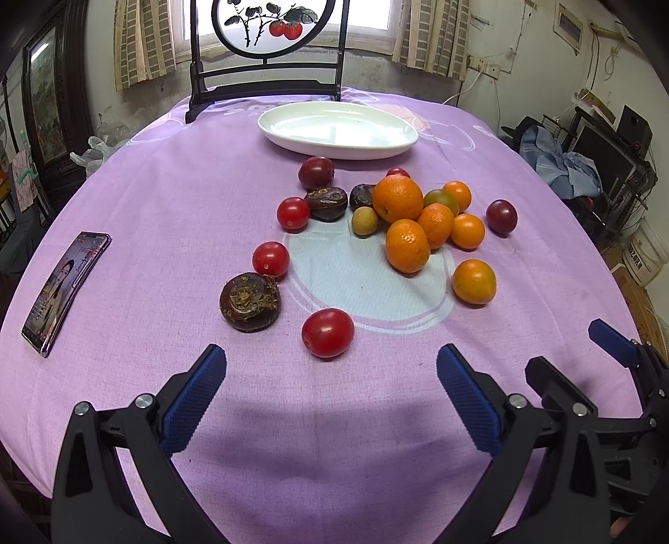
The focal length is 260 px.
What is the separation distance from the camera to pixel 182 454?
111 millimetres

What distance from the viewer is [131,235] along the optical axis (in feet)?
0.72

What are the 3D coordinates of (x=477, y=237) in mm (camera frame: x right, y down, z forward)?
(145, -38, 223)

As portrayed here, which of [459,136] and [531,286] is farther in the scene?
[459,136]

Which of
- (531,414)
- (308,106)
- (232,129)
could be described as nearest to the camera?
(531,414)

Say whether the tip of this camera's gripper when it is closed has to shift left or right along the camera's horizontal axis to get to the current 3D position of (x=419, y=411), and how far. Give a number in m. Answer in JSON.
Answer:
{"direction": "right", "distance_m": 0.057}

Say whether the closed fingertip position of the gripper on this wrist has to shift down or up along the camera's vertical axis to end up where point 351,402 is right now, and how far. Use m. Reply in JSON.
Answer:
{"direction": "down", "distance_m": 0.043}

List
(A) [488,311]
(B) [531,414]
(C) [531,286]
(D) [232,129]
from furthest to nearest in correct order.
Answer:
1. (D) [232,129]
2. (C) [531,286]
3. (A) [488,311]
4. (B) [531,414]

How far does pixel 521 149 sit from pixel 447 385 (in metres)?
1.28

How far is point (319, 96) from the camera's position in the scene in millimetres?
530

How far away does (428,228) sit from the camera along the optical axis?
0.690 feet

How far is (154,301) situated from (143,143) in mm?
397

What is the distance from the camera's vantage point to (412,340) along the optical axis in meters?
0.17

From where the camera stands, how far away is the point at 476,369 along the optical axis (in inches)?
6.26

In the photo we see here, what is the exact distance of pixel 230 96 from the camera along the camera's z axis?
47.7cm

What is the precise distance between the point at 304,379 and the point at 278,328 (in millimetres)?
41

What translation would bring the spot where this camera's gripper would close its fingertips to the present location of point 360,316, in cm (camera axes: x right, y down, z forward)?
(2.2, -0.5, 5.3)

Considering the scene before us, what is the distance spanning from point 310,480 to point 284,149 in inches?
15.06

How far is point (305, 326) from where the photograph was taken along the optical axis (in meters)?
0.15

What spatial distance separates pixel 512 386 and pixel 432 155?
0.37m

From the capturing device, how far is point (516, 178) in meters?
0.37

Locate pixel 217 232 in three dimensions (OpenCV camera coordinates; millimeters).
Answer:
(-108, -41, 227)

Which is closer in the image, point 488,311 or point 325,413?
point 325,413

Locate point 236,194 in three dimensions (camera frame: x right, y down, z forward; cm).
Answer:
(-10.6, -9.1, 26.6)

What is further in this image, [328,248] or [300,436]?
[328,248]

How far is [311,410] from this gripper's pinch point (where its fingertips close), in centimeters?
4.9

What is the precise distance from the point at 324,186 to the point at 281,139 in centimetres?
10.1
